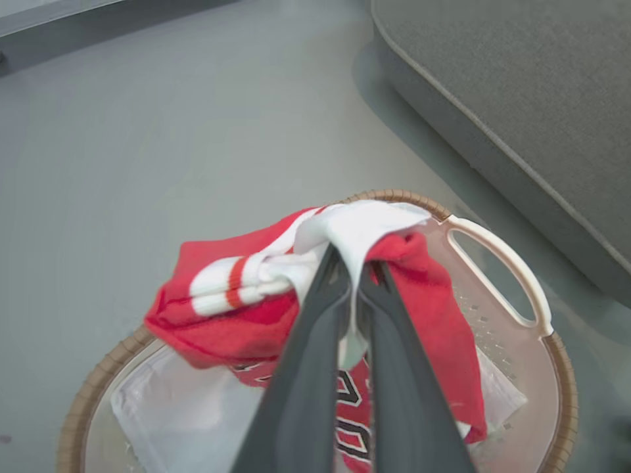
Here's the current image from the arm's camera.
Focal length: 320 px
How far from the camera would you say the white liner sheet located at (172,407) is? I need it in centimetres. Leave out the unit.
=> 21.7
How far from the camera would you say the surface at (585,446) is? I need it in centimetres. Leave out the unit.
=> 34.3
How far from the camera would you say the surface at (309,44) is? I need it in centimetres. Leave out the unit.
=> 51.5
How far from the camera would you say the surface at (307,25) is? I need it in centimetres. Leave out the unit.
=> 53.0
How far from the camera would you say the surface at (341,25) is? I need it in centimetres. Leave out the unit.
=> 54.4
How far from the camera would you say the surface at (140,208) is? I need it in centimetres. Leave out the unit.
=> 37.7
